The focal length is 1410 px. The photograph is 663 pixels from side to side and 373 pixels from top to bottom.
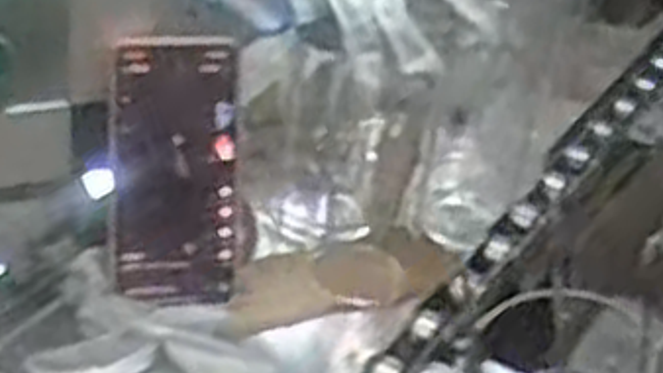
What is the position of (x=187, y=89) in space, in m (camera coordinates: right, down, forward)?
(-0.085, -0.057, 0.829)

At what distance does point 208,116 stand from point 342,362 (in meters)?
0.168

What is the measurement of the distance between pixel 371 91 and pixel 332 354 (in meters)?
0.166

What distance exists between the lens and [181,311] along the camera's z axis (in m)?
0.841

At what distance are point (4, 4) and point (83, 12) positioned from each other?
49 mm

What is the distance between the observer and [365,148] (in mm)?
1018

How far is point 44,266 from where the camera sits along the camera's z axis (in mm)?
859

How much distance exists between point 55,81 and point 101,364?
0.547 ft

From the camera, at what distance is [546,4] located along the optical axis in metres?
1.098

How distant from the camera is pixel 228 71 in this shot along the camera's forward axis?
0.838 m

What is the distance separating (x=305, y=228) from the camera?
0.985 meters

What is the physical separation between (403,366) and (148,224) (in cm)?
17.6

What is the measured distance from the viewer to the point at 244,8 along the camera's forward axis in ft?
2.713

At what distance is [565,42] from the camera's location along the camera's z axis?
3.773 ft

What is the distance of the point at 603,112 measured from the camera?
1.099 meters

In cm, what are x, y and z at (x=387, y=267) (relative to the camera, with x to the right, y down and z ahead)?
(3.7, 5.4, 94.6)

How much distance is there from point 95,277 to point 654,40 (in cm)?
64.2

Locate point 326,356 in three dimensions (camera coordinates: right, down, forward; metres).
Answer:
(-0.003, 0.106, 0.889)
